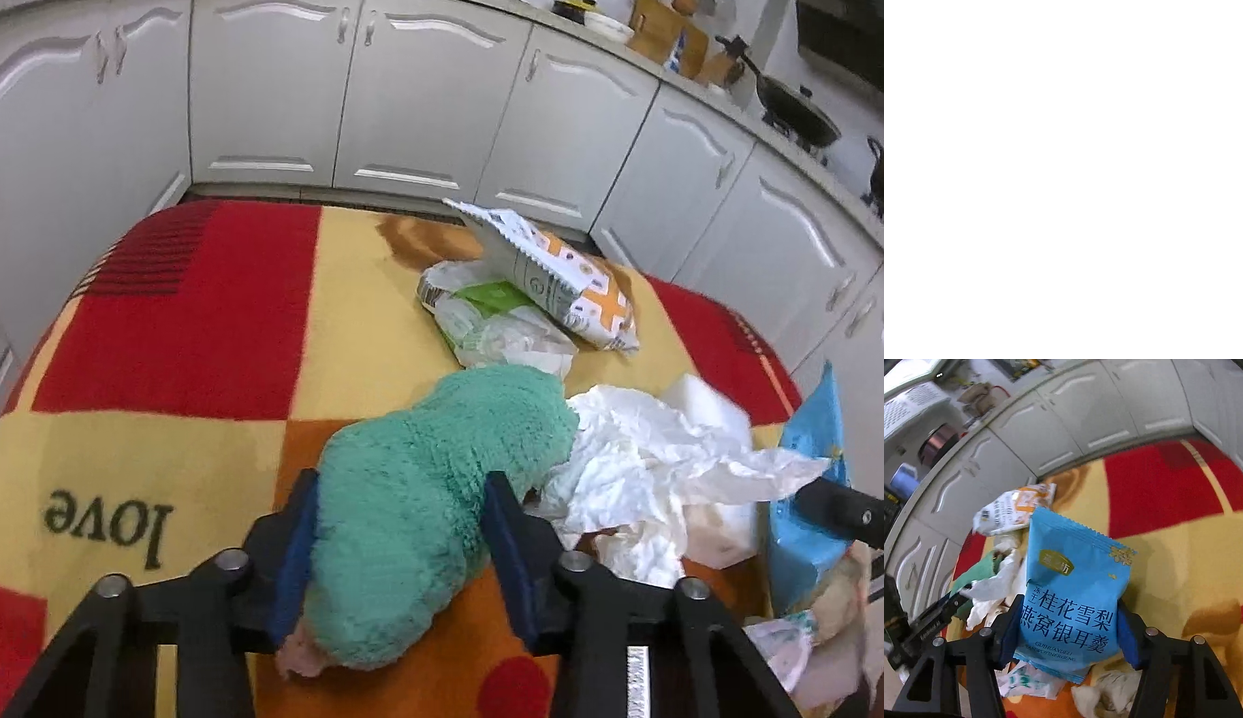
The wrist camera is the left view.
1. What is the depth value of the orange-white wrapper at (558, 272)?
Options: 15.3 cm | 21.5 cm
15.3 cm
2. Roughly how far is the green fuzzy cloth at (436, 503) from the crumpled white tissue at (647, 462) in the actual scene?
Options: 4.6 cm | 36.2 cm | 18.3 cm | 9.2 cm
9.2 cm
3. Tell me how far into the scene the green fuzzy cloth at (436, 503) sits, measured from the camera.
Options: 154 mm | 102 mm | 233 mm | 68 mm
102 mm
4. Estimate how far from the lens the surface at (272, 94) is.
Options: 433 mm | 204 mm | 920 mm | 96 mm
920 mm
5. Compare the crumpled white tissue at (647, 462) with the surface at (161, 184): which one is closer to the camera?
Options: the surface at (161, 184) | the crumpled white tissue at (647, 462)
the crumpled white tissue at (647, 462)
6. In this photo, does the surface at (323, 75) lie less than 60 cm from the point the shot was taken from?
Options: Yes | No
No
